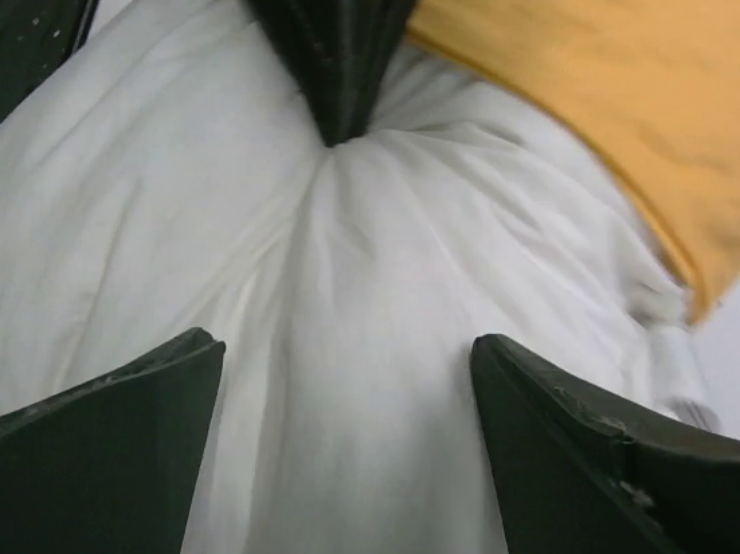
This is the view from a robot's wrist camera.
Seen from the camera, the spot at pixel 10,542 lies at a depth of 0.060 m.
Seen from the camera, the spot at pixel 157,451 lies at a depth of 0.101 m.
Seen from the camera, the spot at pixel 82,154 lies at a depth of 0.198 m.
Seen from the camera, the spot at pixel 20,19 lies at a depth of 0.356 m.
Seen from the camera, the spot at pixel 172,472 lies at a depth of 0.109 m.
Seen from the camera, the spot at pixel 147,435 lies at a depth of 0.096 m.
